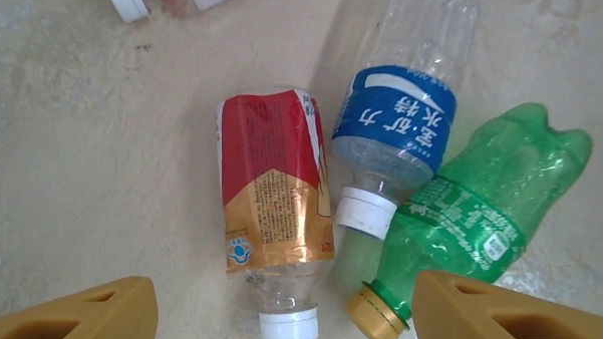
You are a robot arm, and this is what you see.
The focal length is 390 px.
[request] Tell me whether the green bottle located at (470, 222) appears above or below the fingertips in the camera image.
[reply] above
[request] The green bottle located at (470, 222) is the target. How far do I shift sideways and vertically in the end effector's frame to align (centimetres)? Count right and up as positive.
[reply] [9.3, -4.5]
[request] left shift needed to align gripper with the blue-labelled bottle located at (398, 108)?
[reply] no
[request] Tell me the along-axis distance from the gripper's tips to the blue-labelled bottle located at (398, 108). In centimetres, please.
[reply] 12.1
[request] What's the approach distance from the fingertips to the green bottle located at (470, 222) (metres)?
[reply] 0.087
